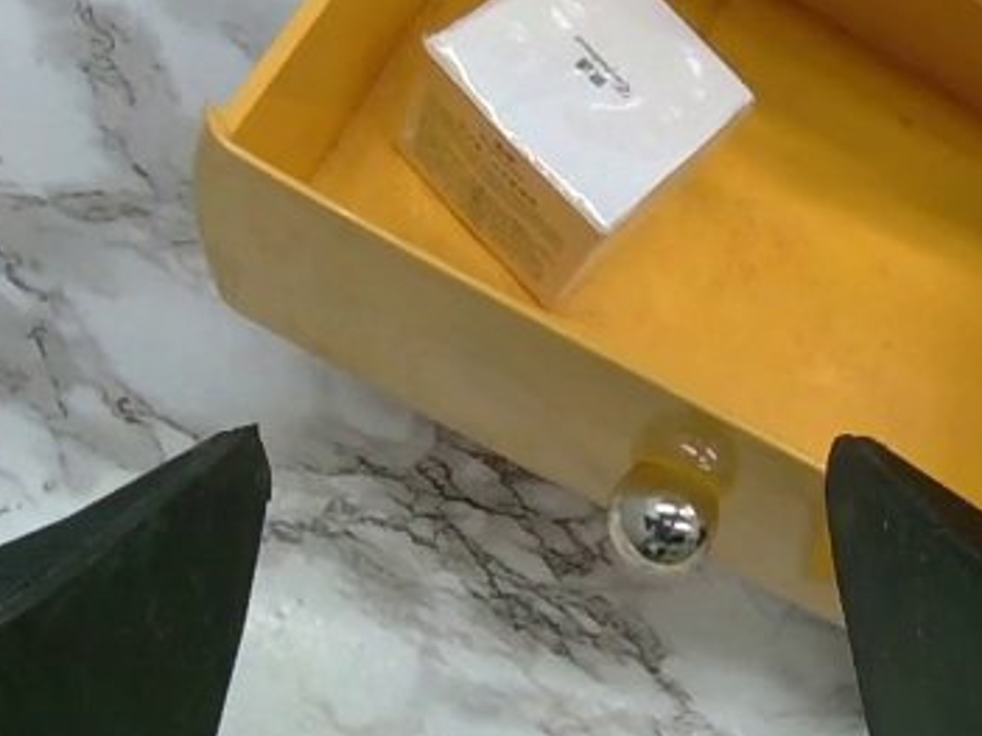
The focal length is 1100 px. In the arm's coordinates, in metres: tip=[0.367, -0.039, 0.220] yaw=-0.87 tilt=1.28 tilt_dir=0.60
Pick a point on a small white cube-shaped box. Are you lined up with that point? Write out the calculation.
Small white cube-shaped box: pixel (574, 96)
Where the gripper would land if it went straight down: (367, 633)
Error right in the picture ≈ 0.021 m
Error up in the picture ≈ 0.098 m
Picture right, in the arm's axes = (cos(yaw), sin(yaw)) = (cos(-0.87), sin(-0.87)) = (0.645, -0.764)
Picture up, in the arm's axes = (-sin(yaw), cos(yaw)) = (0.764, 0.645)
Move = error right · picture right + error up · picture up = 0.021 · (0.645, -0.764) + 0.098 · (0.764, 0.645) = (0.088, 0.047) m
New position = tip + move = (0.367, -0.039) + (0.088, 0.047) = (0.455, 0.008) m
Distance to move = √(0.088² + 0.047²) = 0.100 m
Lined up (within 0.02 m)? 0.100 ≥ 0.02, so no
